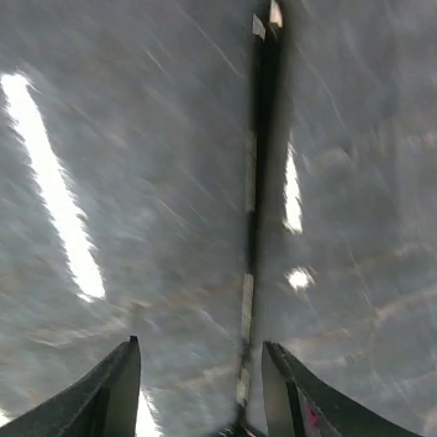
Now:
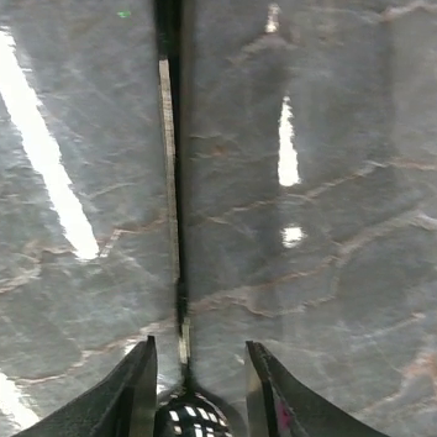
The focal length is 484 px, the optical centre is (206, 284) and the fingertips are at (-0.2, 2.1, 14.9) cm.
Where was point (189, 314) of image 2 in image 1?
[250, 361]
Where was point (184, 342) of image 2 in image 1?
[242, 385]
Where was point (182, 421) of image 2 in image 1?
out of view
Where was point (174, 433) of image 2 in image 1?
out of view
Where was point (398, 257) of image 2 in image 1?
[424, 320]
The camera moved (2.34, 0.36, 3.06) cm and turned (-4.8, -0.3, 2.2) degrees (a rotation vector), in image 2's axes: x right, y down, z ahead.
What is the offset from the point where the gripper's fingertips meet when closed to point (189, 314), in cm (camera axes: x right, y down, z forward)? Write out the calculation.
In image 1: (250, 361)
Lens distortion: small
With the camera's turn undone = (250, 361) rotated by (4.8, 0.3, -2.2) degrees = (254, 318)
Shift in x = 254 - 189 = 65 px
Pixels from centre = 254 - 206 = 48 px
Depth = (focal length * move right - pixels from centre * move ahead) / shift = (484 * 2.34 - 48 * 3.06) / 65 = (1132.56 - 146.88) / 65 = 985.68 / 65 = 15.2 cm
Right of the camera = (x - centre x) * depth / focal length = (189 - 206) * 15.2 / 484 = -0.5 cm
Down from the camera = (y - centre y) * depth / focal length = (314 - 284) * 15.2 / 484 = 0.9 cm
Offset = (right, down, depth) - fingertips = (-0.5, 0.9, 15.2) - (-0.2, 2.1, 14.9) = (-0.3, -1.2, 0.3) cm
If I closed now, would that point be between the fingertips? maybe
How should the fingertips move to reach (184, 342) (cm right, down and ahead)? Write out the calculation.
In image 1: (242, 385)
Lens distortion: small
With the camera's turn undone = (242, 385) rotated by (4.8, 0.3, -2.2) degrees = (247, 342)
Shift in x = 247 - 184 = 63 px
Pixels from centre = 247 - 206 = 41 px
Depth = (focal length * move right - pixels from centre * move ahead) / shift = (484 * 2.34 - 41 * 3.06) / 63 = (1132.56 - 125.46) / 63 = 1007.1 / 63 = 16.0 cm
Right of the camera = (x - centre x) * depth / focal length = (184 - 206) * 16.0 / 484 = -0.7 cm
Down from the camera = (y - centre y) * depth / focal length = (342 - 284) * 16.0 / 484 = 1.9 cm
Offset = (right, down, depth) - fingertips = (-0.7, 1.9, 16.0) - (-0.2, 2.1, 14.9) = (-0.5, -0.2, 1.1) cm
If I closed now, would that point be between the fingertips? maybe
